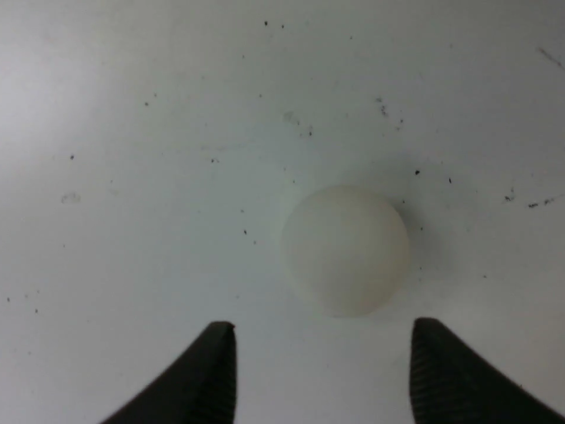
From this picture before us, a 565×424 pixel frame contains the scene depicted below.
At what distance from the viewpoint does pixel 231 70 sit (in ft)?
0.62

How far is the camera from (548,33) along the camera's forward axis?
0.611 ft

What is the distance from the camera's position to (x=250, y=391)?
19.0 centimetres

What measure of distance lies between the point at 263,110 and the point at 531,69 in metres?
0.10

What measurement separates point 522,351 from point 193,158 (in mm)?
136

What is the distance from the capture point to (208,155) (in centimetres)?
19.0

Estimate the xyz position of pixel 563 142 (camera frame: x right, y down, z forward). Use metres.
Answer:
(0.100, -0.025, 0.186)

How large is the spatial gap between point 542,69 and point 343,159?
0.08m

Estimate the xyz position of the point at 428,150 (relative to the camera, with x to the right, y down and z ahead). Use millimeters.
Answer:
(52, -22, 188)

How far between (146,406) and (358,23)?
15.1cm

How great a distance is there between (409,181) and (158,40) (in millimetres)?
101

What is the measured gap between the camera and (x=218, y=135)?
7.47 inches

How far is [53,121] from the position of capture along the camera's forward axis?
0.627 ft

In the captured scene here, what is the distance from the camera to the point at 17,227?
192 millimetres

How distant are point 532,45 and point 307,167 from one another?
0.295ft

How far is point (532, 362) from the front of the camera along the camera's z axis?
188mm

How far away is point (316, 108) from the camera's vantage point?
0.19 metres

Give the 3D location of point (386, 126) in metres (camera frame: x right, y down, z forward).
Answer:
(0.037, -0.030, 0.188)
